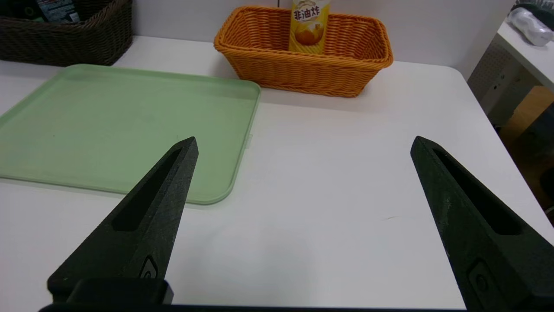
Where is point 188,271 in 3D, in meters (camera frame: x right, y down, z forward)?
(-0.095, 0.119, 0.293)

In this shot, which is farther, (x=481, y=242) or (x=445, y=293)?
(x=445, y=293)

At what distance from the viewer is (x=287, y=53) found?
440mm

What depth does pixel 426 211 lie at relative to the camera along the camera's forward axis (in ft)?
1.164

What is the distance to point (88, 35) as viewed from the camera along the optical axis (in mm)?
483

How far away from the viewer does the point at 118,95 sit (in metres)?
0.491

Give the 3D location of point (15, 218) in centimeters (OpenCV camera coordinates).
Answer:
(-31.0, 7.1, 32.7)

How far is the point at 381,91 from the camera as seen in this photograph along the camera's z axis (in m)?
0.535

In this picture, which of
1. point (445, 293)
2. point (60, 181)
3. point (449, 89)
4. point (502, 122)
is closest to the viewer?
point (445, 293)

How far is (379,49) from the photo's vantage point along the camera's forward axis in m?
0.493

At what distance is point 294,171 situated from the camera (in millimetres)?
392

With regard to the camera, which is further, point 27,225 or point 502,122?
point 502,122

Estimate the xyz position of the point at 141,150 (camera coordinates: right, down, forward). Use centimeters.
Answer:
(-19.9, -1.1, 40.5)

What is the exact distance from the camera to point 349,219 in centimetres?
34.4

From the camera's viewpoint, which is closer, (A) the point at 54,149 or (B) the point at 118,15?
(A) the point at 54,149

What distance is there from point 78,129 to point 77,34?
172 millimetres

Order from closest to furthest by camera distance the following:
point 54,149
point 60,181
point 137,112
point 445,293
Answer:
1. point 445,293
2. point 60,181
3. point 54,149
4. point 137,112

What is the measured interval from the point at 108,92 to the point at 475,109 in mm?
663

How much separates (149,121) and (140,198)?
40.3cm

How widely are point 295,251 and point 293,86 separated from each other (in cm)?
30.8

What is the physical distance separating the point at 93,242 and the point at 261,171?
0.322 meters

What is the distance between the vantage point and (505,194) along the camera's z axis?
0.378 meters

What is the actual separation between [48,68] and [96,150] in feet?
0.952
